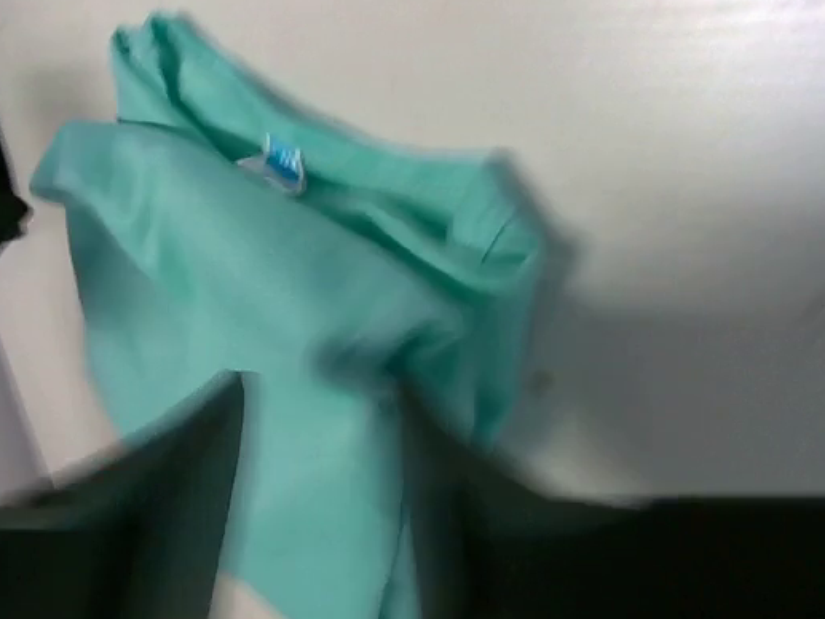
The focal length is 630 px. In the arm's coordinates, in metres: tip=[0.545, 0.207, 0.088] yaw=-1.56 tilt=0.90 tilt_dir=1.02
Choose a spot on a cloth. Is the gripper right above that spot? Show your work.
Cloth: at (398, 268)
Spot straight below the gripper: (361, 363)
Gap right in the picture: about -0.005 m (measured parallel to the ground, though from here the point appears right of the landing spot)
Gap up in the picture: about 0.019 m
Picture right, in the arm's axes = (cos(yaw), sin(yaw)) = (cos(-1.56), sin(-1.56)) = (0.011, -1.000)
Picture up, in the arm's axes = (-sin(yaw), cos(yaw)) = (1.000, 0.011)
Move = gap right * picture right + gap up * picture up = -0.005 * (0.011, -1.000) + 0.019 * (1.000, 0.011) = (0.019, 0.005) m
New position = tip + move = (0.545, 0.207) + (0.019, 0.005) = (0.564, 0.212) m
Distance to move = sqrt(0.019^2 + 0.005^2) = 0.01965 m
Lined up (within 0.02 m)? 0.01965 < 0.02, so yes
